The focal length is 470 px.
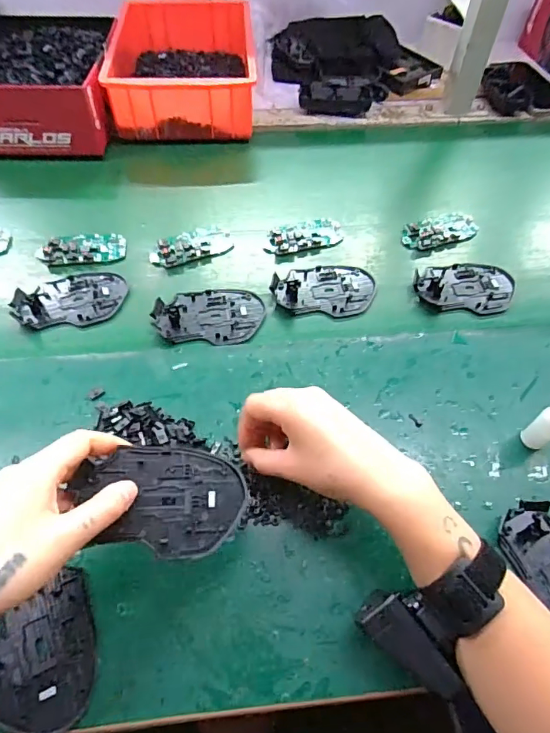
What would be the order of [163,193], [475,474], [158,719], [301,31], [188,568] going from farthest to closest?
1. [301,31]
2. [163,193]
3. [475,474]
4. [188,568]
5. [158,719]

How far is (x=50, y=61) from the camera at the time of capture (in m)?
0.667

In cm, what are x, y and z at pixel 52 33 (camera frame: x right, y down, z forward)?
(-33.0, -49.3, 69.1)

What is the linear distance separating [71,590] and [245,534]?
13.5 cm

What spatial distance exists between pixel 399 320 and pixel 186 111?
420mm

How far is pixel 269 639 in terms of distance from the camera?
0.337 m

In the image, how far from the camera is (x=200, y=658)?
1.080 feet

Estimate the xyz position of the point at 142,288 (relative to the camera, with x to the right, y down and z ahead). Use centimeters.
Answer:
(-14.6, -8.7, 51.7)

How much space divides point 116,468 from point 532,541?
0.331 m

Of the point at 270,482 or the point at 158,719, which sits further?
the point at 270,482

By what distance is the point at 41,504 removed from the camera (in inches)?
10.75

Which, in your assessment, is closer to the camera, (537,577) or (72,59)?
(537,577)

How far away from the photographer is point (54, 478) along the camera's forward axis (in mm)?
286

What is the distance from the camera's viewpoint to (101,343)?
0.479 meters

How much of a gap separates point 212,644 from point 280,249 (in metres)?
0.410

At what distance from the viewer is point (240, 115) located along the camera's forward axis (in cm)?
64.9

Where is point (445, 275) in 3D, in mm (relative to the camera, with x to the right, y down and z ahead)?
(198, -106, 542)

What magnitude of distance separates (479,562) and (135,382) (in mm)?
322

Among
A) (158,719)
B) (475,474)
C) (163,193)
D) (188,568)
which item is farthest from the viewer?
(163,193)

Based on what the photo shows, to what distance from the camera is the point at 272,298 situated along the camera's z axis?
0.519m

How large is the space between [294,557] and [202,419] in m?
0.143

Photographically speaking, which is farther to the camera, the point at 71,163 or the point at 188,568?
the point at 71,163

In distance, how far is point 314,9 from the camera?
81.9 cm
